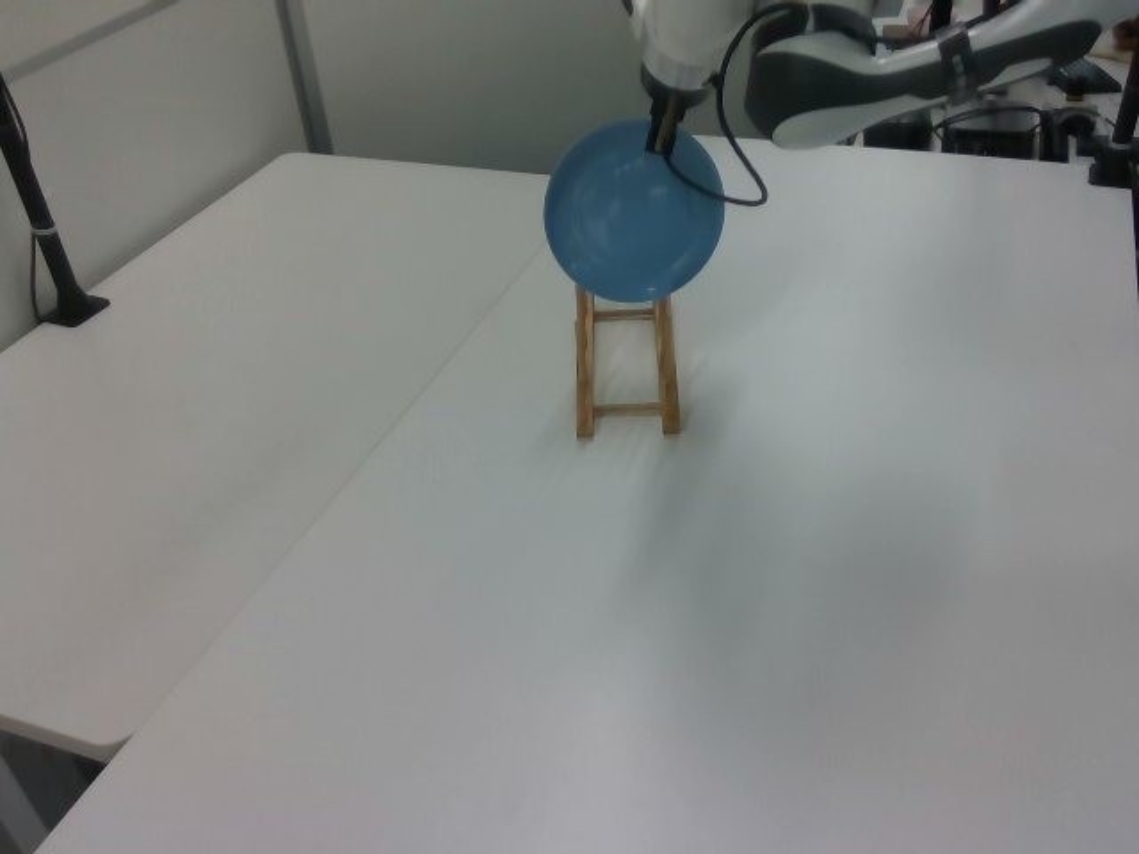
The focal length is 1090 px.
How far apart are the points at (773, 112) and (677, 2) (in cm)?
11.5
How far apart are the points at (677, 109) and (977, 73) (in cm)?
30.4
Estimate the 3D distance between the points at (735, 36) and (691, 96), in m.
0.098
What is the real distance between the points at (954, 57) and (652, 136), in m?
0.334
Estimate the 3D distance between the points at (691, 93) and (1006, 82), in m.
0.285
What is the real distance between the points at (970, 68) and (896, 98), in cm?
5.7
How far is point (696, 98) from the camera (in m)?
1.020
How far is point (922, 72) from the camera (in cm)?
81.7
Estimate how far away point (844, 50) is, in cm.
83.6
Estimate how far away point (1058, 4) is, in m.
0.778
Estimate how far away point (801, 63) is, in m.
0.837
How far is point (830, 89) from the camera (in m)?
0.832
